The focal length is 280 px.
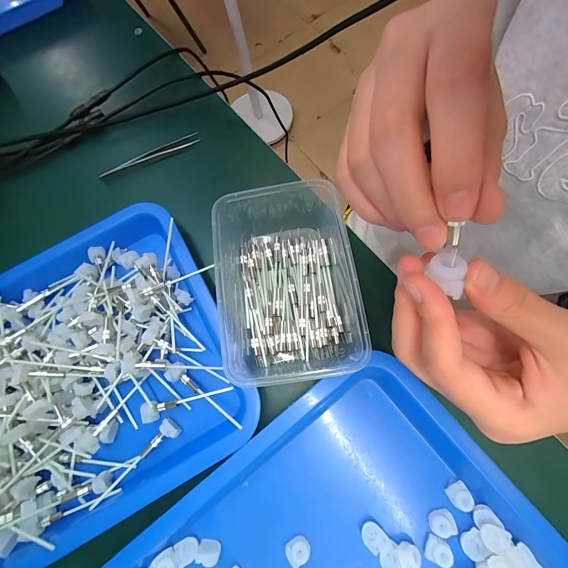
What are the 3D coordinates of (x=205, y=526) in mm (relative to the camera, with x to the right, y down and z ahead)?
(-66, 204, 238)

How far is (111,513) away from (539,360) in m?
0.31

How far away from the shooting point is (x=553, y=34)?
0.537 feet

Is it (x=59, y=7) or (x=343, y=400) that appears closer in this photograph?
(x=343, y=400)

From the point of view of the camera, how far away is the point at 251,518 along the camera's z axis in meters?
0.24

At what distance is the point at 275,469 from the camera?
24.7cm

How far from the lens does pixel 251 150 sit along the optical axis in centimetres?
36.4

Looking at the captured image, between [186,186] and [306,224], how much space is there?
0.16m

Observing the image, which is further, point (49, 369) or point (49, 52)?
point (49, 52)

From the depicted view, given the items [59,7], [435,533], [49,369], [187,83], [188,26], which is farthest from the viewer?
[188,26]

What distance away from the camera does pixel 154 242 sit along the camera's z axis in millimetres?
321

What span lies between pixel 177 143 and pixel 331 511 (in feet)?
1.38

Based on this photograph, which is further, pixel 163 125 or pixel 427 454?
pixel 163 125

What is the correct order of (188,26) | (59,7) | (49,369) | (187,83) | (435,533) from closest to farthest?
1. (435,533)
2. (49,369)
3. (187,83)
4. (59,7)
5. (188,26)

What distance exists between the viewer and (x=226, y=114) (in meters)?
0.36

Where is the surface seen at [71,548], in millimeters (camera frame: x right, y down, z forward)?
(-166, 206, 221)

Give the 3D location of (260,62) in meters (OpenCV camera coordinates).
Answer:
(-0.119, -1.137, 1.451)

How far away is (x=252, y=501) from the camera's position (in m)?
0.24

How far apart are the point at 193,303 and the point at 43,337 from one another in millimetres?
153

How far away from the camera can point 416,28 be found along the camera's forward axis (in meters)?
0.10

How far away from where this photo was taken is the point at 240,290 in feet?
0.92

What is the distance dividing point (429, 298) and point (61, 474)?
32.8 centimetres

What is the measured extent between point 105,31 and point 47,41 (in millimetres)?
107
